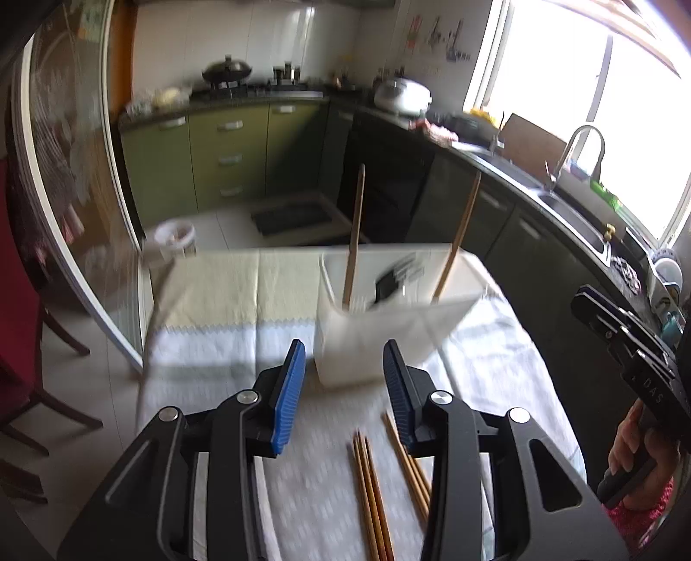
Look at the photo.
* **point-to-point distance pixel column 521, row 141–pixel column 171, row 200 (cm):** 201.2
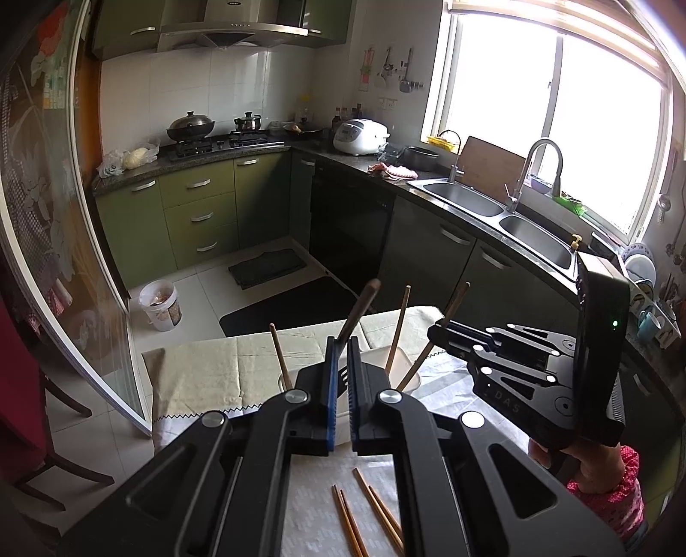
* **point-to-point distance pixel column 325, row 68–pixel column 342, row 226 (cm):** 143.8
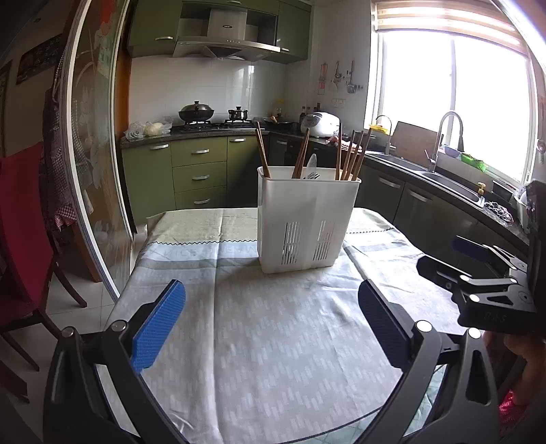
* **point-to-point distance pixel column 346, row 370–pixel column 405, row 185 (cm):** 91.0
